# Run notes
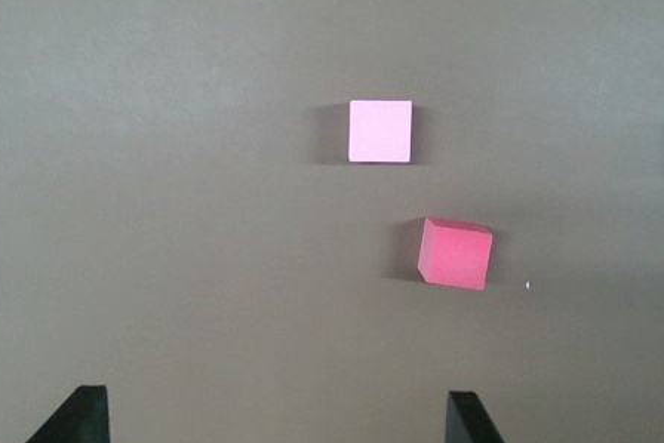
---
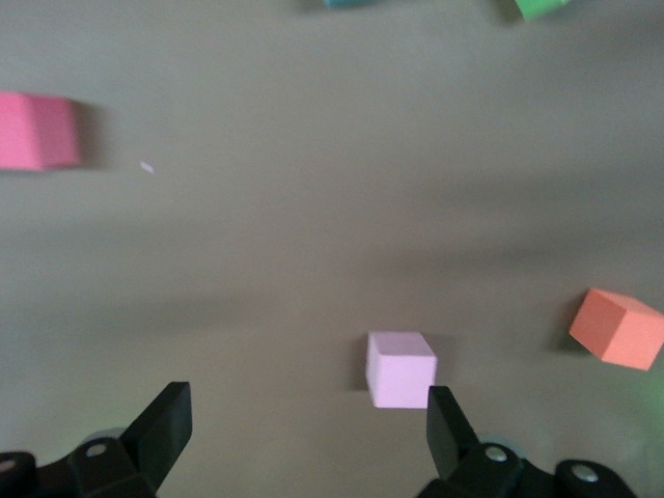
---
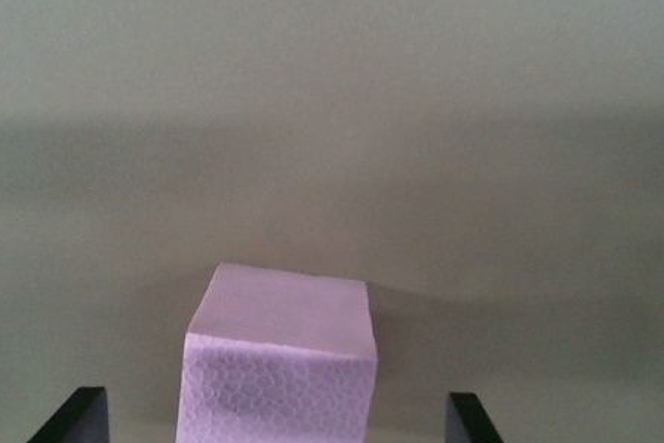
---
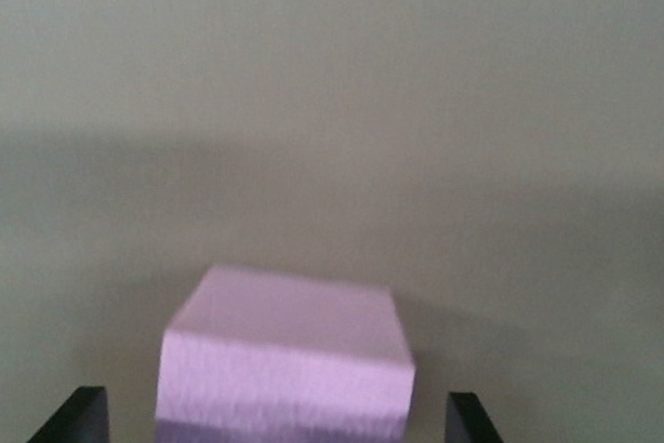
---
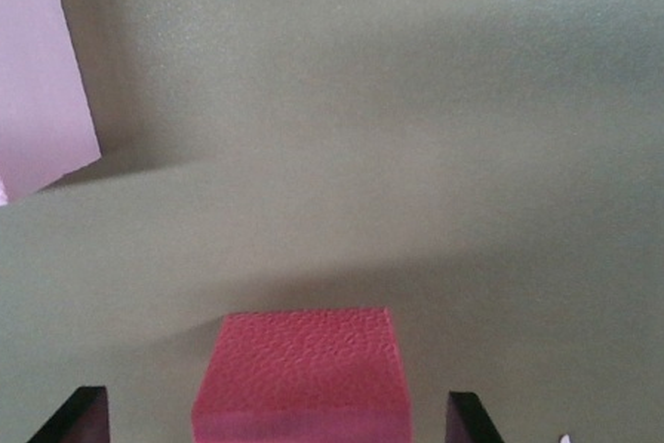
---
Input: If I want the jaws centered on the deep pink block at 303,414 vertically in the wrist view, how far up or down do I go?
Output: 0.4 in up
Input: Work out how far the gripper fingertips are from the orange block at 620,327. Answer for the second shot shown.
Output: 15.6 in
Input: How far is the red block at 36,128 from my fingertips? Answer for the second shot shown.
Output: 13.2 in
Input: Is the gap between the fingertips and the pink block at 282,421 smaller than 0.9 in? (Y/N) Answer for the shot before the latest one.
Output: N
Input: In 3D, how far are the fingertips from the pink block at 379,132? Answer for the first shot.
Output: 17.0 in
